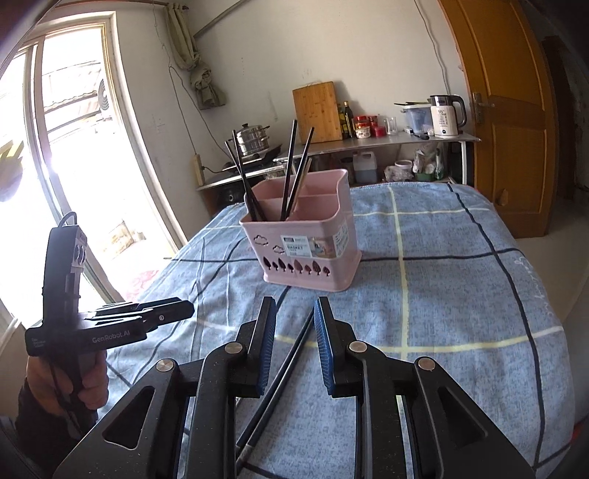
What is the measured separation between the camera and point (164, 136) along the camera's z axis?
120.4 cm

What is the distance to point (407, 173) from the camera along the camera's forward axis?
1.285 meters

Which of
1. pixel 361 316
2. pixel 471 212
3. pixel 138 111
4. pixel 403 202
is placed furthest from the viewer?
pixel 138 111

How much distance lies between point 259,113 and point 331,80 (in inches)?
24.11

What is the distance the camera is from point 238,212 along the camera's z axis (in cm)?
67.4

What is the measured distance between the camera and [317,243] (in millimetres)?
273

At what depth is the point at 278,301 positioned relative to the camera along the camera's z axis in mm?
313

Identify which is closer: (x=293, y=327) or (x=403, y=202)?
(x=293, y=327)

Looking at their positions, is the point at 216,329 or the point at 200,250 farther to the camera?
the point at 200,250

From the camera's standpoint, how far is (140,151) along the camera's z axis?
3.660 ft

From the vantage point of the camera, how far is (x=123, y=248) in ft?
10.399

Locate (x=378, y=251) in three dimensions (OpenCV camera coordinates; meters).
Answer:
(0.136, 0.006, 0.341)

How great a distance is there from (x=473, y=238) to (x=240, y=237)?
483 mm

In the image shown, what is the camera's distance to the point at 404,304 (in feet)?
0.794

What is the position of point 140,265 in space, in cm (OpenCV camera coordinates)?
(-191.1, 22.3, 236.3)

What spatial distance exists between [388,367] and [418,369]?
0.012 metres

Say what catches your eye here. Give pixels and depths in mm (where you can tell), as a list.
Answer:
- kettle (447,116): 793 mm
- pink utensil basket (313,254): 286 mm
- wooden door (508,111)
- steel counter (405,139): 1013 mm
- bright window (66,147)
- table (460,295): 217 mm

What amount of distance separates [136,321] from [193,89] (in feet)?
6.181
